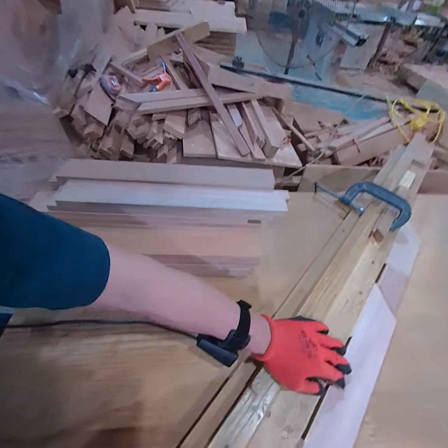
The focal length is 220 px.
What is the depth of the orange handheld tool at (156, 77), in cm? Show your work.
Edge pixels: (142, 83), (165, 64)
True size across the view ~ 12.9 cm
Apparent size = sqrt((165 - 142)**2 + (83 - 64)**2) = 30 px
Distance = focal length * true size / apparent size = 220 * 12.9 / 30 = 94.6 cm
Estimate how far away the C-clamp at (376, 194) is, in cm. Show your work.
Edge pixels: (315, 183), (403, 226)
True size across the view ~ 29.6 cm
Apparent size = sqrt((403 - 315)**2 + (226 - 183)**2) = 98 px
Distance = focal length * true size / apparent size = 220 * 29.6 / 98 = 66.4 cm
